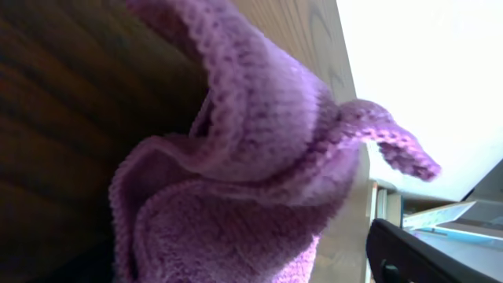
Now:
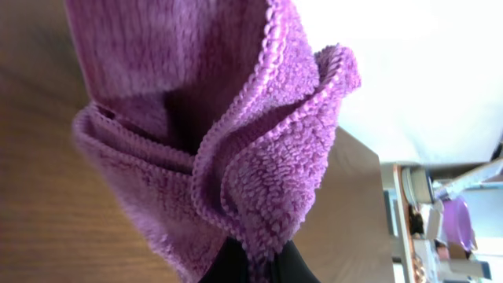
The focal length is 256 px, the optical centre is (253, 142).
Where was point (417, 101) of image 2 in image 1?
[443, 104]
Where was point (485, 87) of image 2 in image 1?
out of view
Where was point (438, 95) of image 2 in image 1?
[466, 103]
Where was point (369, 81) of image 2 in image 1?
[416, 58]
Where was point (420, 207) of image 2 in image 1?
hidden
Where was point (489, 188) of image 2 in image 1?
[439, 233]
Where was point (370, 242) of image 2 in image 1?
[354, 240]
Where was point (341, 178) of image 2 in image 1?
hidden
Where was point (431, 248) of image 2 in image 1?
hidden
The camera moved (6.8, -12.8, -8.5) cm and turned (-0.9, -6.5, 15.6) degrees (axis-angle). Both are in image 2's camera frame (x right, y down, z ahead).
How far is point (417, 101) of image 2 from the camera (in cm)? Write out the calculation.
In image 1: (443, 104)
Lens distortion: small
Without the rotation = (443, 104) rotated by (0.9, 6.5, -15.6) degrees = (473, 37)
Disparity in y = 37 − 101 = -64 px
Pixels from centre = 37 − 142 = -105 px
Depth = (focal length × move down − pixels from centre × move ahead) / disparity = (256 × (-12.8) − (-105) × (-8.5)) / (-64) = (-3276.8 − 892.5) / (-64) = -4169.3 / (-64) = 65.1 cm
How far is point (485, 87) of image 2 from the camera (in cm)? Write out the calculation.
In image 1: out of view, so can't triangulate
Depth ≈ 59.4 cm
